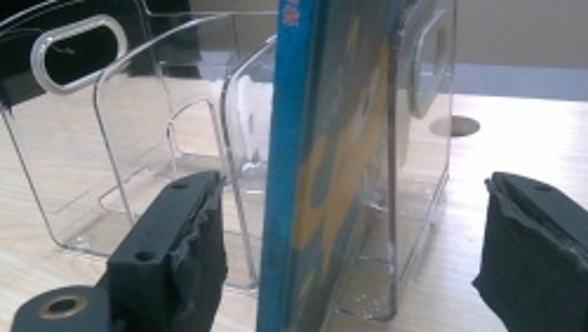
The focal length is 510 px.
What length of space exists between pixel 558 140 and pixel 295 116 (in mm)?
370

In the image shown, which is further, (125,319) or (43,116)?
(43,116)

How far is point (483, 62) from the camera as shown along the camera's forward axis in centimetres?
157.2

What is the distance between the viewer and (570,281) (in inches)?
2.95

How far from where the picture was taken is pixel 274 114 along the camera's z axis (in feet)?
0.367

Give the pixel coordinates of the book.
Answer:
[328, 161]

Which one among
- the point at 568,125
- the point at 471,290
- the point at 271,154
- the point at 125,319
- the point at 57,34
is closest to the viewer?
the point at 125,319

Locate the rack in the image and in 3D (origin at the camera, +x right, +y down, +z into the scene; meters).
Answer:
(114, 125), at (-0.103, -0.023, 0.296)

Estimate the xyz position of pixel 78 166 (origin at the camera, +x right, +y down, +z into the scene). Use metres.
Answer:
(-0.144, 0.000, 0.345)

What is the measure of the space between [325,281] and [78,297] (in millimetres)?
148

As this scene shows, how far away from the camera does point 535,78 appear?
153.3 centimetres

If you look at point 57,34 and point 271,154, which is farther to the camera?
point 57,34

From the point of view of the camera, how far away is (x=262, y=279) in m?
0.138

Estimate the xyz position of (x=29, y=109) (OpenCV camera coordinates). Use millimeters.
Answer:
(-161, -34, 315)

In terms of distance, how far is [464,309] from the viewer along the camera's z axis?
26.1 centimetres

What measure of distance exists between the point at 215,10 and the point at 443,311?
1.809 metres

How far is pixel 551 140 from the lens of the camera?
413 mm

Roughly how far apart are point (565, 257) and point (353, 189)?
13.1cm

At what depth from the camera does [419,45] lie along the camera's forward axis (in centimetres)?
22.4
